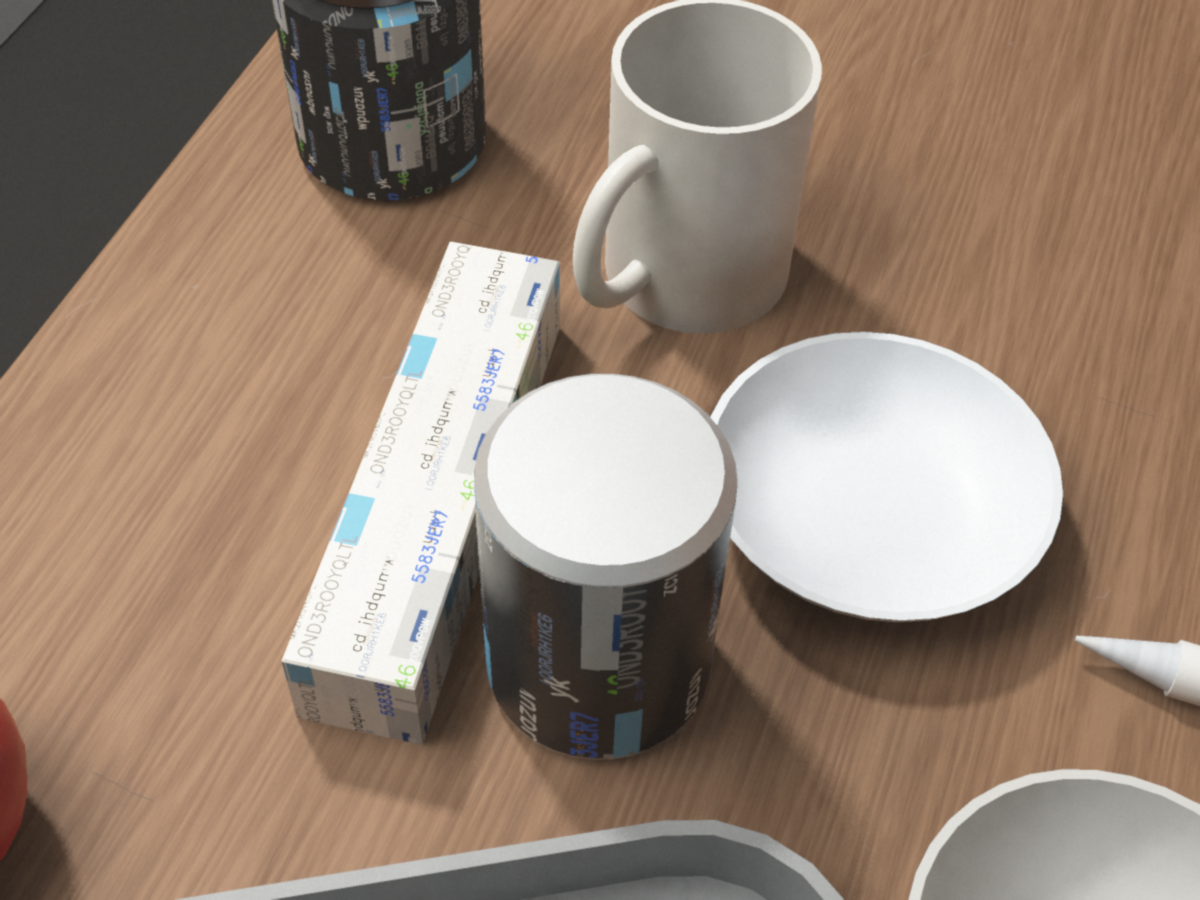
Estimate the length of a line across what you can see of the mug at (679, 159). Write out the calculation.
Physical size: about 7.2 cm
Opposite edges: (609, 147), (803, 182)
Apparent size = sqrt((803 - 609)^2 + (182 - 147)^2) = 197 px
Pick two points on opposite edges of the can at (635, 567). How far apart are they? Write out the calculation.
Physical size: about 7.0 cm
Opposite edges: (480, 567), (725, 567)
Apparent size = 725 - 480 = 245 px
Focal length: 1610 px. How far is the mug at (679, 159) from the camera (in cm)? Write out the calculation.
Depth = focal length * physical size / apparent size = 1610 * 7.2 / 197 = 58.8 cm
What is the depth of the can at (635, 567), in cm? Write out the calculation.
Depth = focal length * physical size / apparent size = 1610 * 7.0 / 245 = 46.0 cm
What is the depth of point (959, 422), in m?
0.585
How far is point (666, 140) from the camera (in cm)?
55.3
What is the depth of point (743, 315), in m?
0.623
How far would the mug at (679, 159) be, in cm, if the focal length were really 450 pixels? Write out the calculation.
Depth = focal length * physical size / apparent size = 450 * 7.2 / 197 = 16.4 cm
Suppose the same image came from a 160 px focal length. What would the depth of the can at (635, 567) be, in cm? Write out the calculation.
Depth = focal length * physical size / apparent size = 160 * 7.0 / 245 = 4.6 cm
